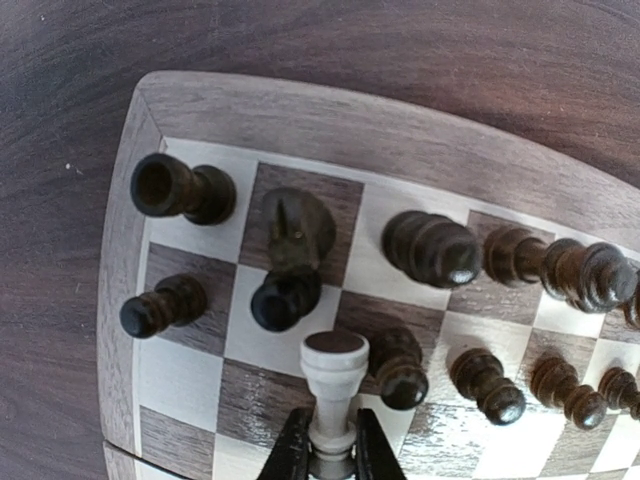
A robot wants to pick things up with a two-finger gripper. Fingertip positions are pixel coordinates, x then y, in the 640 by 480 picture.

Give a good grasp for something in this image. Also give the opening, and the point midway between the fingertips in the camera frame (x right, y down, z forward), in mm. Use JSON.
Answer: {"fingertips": [[127, 272], [229, 331]], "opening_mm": 37, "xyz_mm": [-45, 15, 89]}

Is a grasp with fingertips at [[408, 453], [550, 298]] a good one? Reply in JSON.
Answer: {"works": false, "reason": "blocked"}

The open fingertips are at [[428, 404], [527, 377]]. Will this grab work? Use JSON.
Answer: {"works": true}

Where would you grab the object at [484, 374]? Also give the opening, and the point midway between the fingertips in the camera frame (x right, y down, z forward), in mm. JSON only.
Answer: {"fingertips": [[444, 427], [500, 321]], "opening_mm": 36, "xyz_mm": [41, 37, 86]}

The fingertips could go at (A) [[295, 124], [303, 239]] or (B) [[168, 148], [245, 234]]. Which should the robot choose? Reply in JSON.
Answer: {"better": "B", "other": "misses"}

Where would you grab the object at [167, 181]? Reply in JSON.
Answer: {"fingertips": [[189, 262], [218, 129]]}

